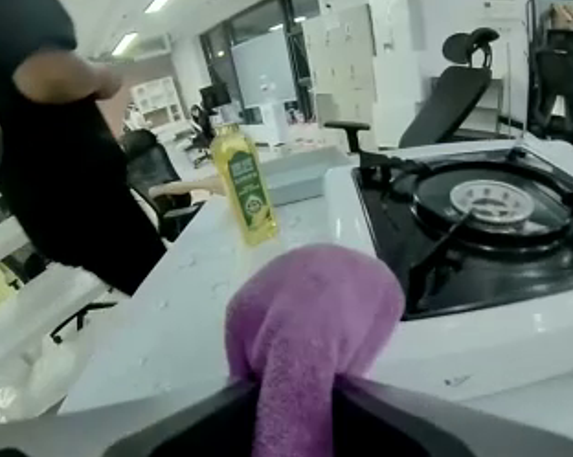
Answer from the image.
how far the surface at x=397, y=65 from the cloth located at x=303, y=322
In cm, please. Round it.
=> The distance is about 314 centimeters.
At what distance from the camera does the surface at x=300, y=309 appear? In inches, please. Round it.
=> That's 4 inches.
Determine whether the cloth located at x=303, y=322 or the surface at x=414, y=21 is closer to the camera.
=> The cloth located at x=303, y=322 is closer.
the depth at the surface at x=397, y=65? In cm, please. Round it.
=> Roughly 248 centimeters from the viewpoint.
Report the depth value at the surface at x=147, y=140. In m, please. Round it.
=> It's roughly 1.87 meters from the lens.
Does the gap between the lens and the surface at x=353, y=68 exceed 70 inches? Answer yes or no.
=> Yes
